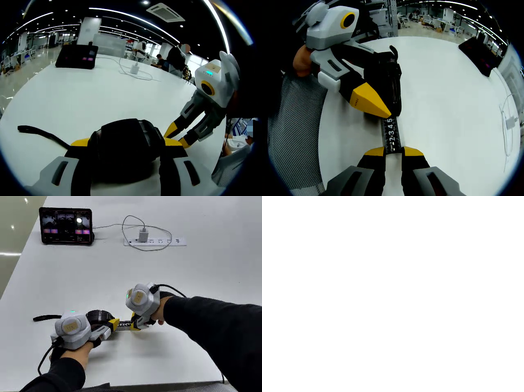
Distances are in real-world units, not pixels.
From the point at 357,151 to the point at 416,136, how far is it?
103mm

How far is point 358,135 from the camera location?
0.441ft

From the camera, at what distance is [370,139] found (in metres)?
0.131

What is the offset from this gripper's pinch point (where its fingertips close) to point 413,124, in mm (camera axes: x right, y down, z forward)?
(28, -27, 12)

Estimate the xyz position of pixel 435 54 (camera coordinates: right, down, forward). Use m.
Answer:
(0.134, -0.156, 0.222)

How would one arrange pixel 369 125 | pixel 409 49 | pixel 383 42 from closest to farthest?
pixel 369 125 < pixel 409 49 < pixel 383 42

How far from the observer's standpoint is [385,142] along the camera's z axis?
10.3cm

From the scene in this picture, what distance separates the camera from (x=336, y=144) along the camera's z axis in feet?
0.415

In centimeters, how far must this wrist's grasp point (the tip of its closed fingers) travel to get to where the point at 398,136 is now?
2.5

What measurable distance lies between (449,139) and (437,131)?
3.0 centimetres

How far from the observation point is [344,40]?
0.109 m

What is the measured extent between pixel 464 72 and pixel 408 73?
0.181 meters

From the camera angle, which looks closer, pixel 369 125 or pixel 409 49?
pixel 369 125

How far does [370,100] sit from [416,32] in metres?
3.311

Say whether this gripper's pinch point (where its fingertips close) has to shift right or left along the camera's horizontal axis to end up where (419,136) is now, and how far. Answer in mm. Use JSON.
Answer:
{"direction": "right", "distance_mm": 36}

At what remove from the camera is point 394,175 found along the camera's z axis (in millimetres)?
101

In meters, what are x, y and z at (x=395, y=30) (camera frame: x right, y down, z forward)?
(0.021, -0.837, 0.726)

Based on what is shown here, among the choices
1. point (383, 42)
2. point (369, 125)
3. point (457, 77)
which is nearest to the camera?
point (369, 125)

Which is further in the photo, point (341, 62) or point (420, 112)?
point (420, 112)

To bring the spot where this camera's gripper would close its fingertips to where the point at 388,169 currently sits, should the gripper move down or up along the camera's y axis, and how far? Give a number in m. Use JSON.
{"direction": "down", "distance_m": 0.041}

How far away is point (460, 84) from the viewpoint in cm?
16.5

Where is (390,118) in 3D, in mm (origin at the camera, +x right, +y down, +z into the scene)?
(-4, 22, 123)

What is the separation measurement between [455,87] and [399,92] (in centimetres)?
14.6

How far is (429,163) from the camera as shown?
4.15 inches

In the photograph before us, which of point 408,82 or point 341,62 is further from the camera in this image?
point 408,82

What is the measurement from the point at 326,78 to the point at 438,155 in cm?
19.0

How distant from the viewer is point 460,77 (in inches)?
6.88
